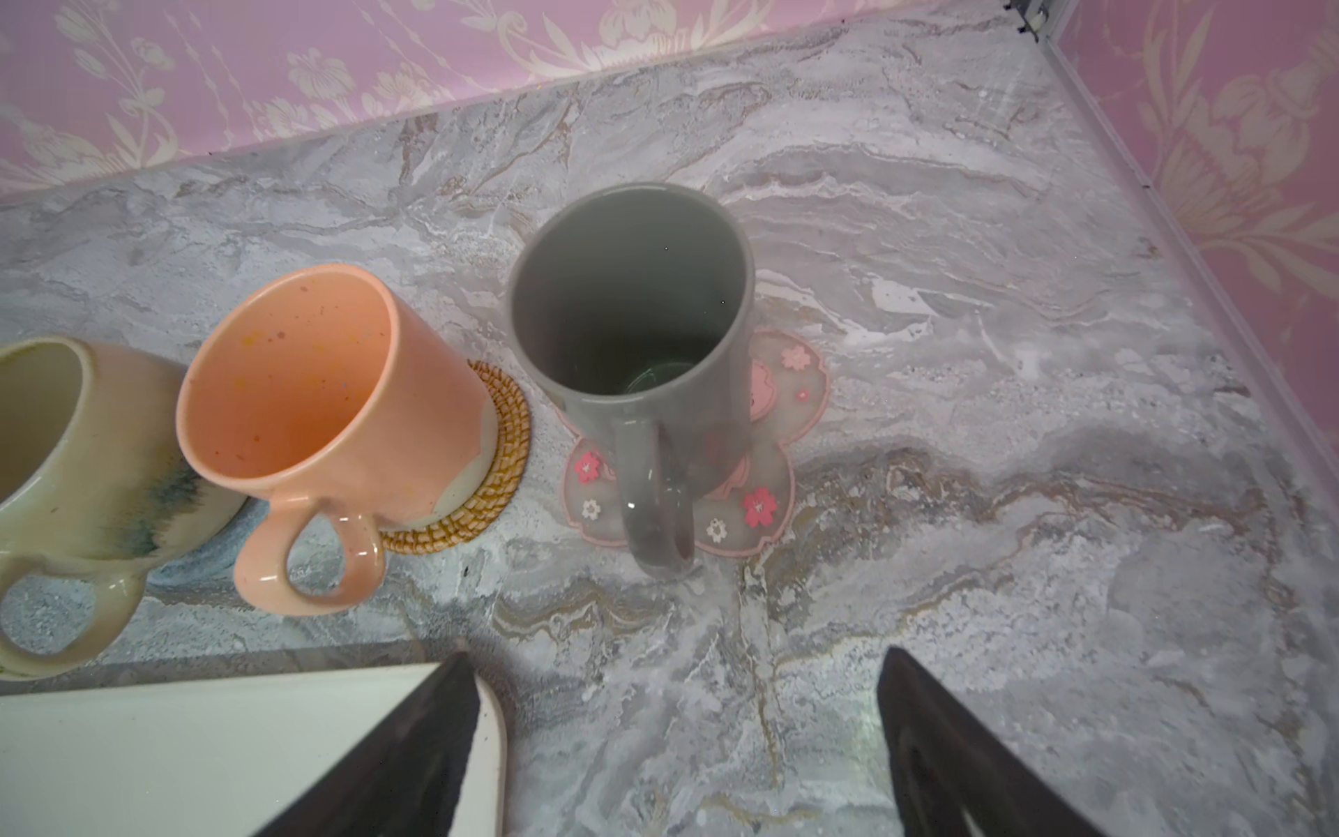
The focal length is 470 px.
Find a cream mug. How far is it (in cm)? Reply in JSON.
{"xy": [146, 513], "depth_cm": 20.9}
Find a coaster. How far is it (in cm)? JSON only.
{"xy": [467, 521], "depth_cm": 24.4}
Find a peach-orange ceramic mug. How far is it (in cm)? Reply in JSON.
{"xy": [346, 364], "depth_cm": 23.0}
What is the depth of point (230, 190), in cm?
39.8
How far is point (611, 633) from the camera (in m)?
0.22
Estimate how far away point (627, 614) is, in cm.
22.0
